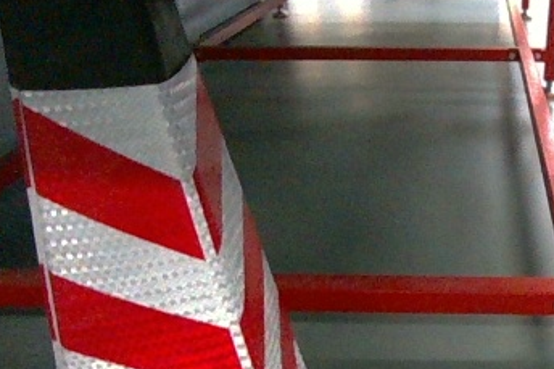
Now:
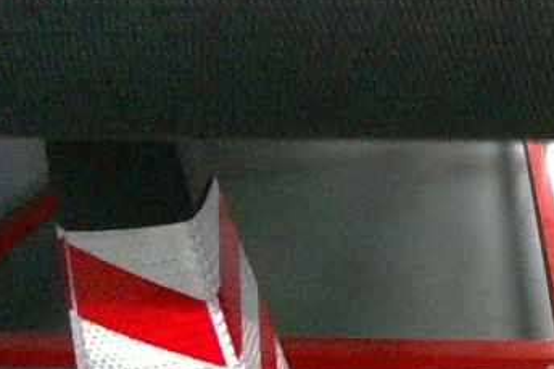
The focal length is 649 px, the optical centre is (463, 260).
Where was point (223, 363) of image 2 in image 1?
[199, 255]
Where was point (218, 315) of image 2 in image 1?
[194, 198]
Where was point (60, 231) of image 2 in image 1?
[14, 91]
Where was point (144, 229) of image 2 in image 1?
[109, 91]
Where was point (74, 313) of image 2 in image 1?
[33, 192]
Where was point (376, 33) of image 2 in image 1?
out of view
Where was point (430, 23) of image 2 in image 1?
out of view
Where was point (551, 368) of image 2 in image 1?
out of view
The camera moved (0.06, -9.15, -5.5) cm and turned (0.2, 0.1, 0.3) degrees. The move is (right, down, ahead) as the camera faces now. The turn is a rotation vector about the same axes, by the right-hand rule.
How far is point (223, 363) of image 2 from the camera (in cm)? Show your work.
Match in image 1: (199, 255)
Lens distortion: small
Corrected for the turn = (199, 255) rotated by (-0.2, -0.1, -0.3) degrees = (198, 259)
Shift in y = 259 - 363 = -104 px
Pixels from centre = 259 - 260 = -1 px
Depth = (focal length * move down - pixels from centre * move ahead) / shift = (649 * (-9.15) - (-1) * (-5.5)) / (-104) = (-5938.35 - 5.5) / (-104) = -5943.85 / (-104) = 57.2 cm
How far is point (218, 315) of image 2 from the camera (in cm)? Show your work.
Match in image 1: (194, 198)
Lens distortion: small
Corrected for the turn = (194, 198) rotated by (-0.2, -0.1, -0.3) degrees = (192, 202)
Shift in y = 202 - 315 = -113 px
Pixels from centre = 202 - 260 = -58 px
Depth = (focal length * move down - pixels from centre * move ahead) / shift = (649 * (-9.15) - (-58) * (-5.5)) / (-113) = (-5938.35 - 319) / (-113) = -6257.35 / (-113) = 55.4 cm
